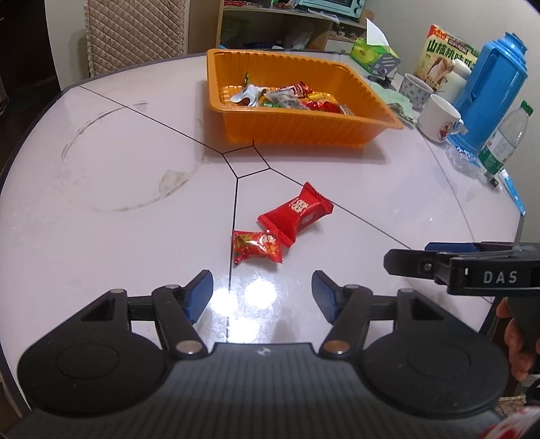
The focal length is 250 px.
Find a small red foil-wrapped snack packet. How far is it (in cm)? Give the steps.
Pixel: (248, 244)
Endpoints: (233, 247), (279, 245)
Span in pixels = sqrt((279 - 233)^2 + (247 - 245)^2) = 46 px
Physical span: about 4.2 cm
Depth = focal length * physical span / span in pixels = 250 * 4.2 / 46 = 22.8 cm
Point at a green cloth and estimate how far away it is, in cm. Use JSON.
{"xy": [398, 102], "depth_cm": 44.5}
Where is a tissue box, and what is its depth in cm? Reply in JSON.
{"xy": [379, 60], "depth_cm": 54.5}
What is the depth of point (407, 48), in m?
0.950
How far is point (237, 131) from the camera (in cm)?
30.7
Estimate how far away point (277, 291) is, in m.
0.223
